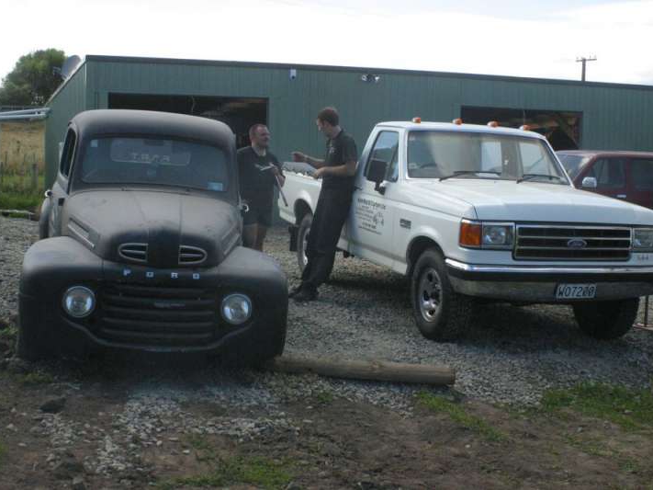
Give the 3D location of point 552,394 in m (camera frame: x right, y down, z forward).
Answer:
(1.70, 1.13, 7.05)

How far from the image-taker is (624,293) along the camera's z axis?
816 cm

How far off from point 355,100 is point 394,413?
1643 cm

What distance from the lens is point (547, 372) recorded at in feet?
25.0

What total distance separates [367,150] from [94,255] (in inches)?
187

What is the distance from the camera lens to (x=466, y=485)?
200 inches

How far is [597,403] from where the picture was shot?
6968mm

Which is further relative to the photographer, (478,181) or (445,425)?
(478,181)

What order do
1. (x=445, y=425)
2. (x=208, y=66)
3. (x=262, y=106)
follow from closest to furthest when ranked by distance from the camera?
(x=445, y=425) → (x=208, y=66) → (x=262, y=106)

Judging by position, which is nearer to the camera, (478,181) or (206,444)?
(206,444)

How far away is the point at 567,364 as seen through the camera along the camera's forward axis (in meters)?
7.88

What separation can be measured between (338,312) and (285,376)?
2.76m

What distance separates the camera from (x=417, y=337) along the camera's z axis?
334 inches

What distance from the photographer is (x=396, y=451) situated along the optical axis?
219 inches

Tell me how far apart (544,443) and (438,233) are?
9.13ft

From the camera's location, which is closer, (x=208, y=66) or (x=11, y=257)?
(x=11, y=257)

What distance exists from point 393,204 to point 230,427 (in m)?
4.17

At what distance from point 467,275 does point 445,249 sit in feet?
1.58

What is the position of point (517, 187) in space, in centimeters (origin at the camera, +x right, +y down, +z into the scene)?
(182, -55, 891)

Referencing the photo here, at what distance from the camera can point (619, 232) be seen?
8.20 metres

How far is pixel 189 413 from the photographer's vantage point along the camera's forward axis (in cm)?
592

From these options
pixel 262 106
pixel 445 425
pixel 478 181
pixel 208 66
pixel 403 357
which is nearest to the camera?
pixel 445 425

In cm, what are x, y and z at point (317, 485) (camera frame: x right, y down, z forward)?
(-5, 127, 494)
